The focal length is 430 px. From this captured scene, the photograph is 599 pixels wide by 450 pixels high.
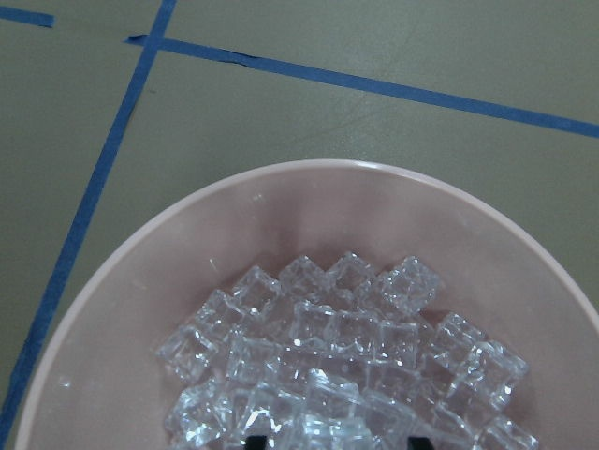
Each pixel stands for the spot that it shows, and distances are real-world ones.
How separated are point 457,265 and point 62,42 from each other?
291 millimetres

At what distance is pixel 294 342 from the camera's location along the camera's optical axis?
202mm

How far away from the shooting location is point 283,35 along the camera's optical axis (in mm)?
303

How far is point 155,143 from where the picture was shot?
0.901 feet

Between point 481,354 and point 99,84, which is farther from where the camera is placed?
point 99,84

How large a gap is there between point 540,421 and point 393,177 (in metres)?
0.12

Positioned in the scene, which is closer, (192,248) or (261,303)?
(192,248)

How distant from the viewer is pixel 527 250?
16.0 cm

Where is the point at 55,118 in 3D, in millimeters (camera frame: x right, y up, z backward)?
(-157, 67, -277)

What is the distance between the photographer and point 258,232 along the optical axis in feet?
0.64

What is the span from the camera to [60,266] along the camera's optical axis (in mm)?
249

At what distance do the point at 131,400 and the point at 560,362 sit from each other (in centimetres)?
17.4

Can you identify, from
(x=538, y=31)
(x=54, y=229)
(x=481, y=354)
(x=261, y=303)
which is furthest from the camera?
(x=538, y=31)

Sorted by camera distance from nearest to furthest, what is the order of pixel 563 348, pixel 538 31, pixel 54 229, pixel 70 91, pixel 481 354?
pixel 563 348, pixel 481 354, pixel 54 229, pixel 70 91, pixel 538 31

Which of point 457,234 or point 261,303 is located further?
point 261,303

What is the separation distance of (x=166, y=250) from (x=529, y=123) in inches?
9.93

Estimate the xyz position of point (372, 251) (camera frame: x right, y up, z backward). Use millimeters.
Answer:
(35, -14, -212)

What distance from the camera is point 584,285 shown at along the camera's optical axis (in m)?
0.26

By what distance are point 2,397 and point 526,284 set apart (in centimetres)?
26.0

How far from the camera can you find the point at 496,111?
29.2cm

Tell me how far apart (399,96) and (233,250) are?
16.7 centimetres

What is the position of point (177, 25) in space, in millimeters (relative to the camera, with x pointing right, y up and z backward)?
(-86, 138, -302)

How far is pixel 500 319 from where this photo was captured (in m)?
0.19
